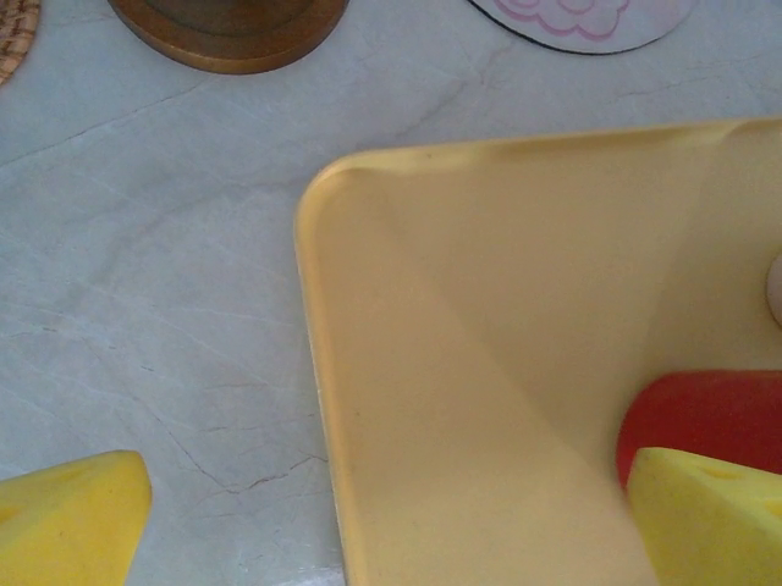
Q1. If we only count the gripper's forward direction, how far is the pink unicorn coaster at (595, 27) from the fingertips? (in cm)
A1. approx. 20.8 cm

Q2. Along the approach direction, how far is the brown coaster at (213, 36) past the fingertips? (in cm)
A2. approx. 15.6 cm

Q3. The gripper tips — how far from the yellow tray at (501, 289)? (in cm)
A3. approx. 14.3 cm

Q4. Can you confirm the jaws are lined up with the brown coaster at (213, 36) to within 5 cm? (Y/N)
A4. N

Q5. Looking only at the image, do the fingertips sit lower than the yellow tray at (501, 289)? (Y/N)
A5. Y

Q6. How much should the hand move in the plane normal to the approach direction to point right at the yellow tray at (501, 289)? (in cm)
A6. right by 5.3 cm, down by 2.2 cm

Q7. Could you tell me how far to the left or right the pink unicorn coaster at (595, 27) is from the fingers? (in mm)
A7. right by 107 mm

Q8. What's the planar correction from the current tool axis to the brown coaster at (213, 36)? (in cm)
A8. left by 7.1 cm, up by 8.2 cm

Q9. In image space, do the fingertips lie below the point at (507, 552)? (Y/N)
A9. N

